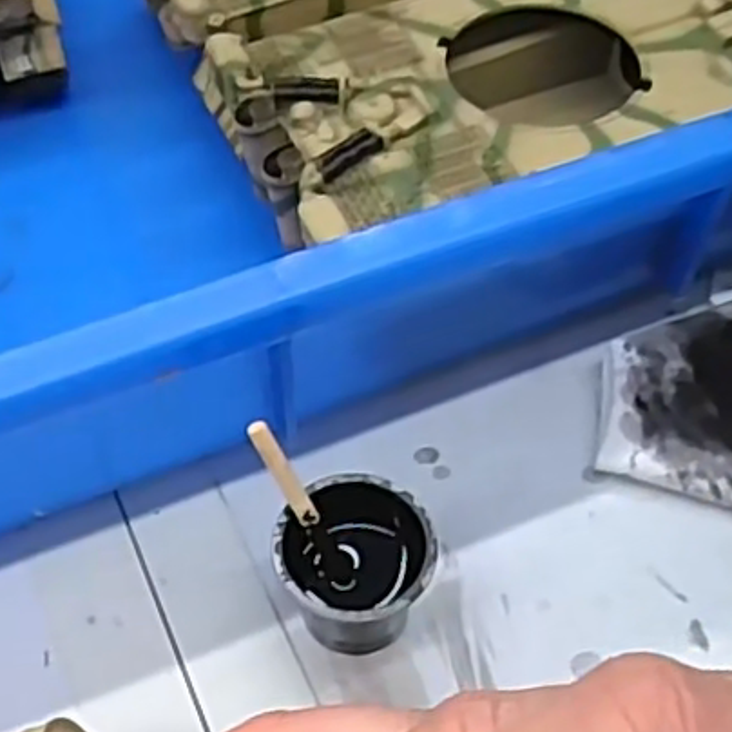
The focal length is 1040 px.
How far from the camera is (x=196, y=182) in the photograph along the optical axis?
0.358 meters

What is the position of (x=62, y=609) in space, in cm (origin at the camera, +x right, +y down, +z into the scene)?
(-8.0, 6.4, 26.4)

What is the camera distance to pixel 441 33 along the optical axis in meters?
0.318

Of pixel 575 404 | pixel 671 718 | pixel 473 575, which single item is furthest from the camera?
pixel 575 404

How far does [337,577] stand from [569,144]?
0.436 feet

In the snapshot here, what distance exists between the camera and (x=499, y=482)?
0.953ft

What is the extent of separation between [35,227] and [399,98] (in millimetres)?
133

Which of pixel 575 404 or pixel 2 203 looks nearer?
pixel 575 404

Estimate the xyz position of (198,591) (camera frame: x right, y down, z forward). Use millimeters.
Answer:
(-45, 60, 269)

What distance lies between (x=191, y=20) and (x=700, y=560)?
0.215 metres

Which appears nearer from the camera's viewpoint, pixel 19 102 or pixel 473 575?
pixel 473 575

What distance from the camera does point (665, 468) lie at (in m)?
0.283

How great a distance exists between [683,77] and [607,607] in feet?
0.495

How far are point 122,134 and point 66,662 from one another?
7.73 inches

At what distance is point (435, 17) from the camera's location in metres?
0.323

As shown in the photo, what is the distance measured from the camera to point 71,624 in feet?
0.861

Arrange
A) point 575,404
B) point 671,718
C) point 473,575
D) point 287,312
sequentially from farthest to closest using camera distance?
1. point 575,404
2. point 473,575
3. point 287,312
4. point 671,718

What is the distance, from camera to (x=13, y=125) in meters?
0.374

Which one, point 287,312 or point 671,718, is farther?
point 287,312

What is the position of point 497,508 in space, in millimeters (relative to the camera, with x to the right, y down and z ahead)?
(36, 39, 286)

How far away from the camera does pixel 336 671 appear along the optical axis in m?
0.256

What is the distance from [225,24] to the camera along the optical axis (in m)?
0.323

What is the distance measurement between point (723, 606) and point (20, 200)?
10.09 inches
